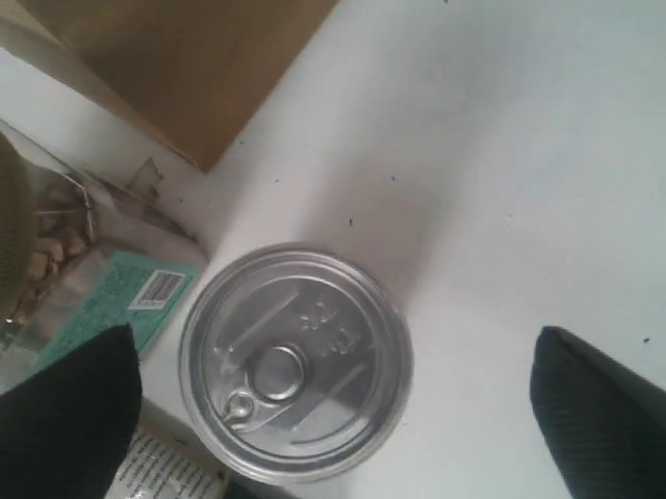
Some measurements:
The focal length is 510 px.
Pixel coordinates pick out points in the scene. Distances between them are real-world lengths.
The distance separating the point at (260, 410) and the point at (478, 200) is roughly 18 cm.
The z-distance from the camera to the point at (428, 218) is 29 cm.
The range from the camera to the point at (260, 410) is 16 cm.
